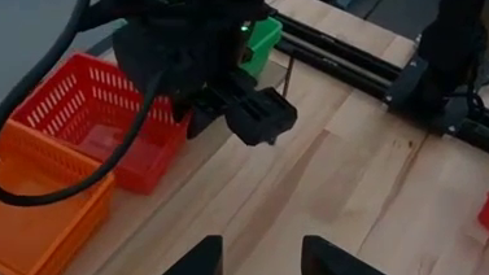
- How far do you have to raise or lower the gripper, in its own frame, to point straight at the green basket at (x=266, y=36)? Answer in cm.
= up 5.0
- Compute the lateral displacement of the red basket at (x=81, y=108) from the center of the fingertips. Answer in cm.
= left 18.1
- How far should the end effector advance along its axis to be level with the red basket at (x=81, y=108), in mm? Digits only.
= 382
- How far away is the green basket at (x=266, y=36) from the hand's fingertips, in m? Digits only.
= 0.397
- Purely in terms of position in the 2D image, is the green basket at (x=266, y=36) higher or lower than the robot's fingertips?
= higher
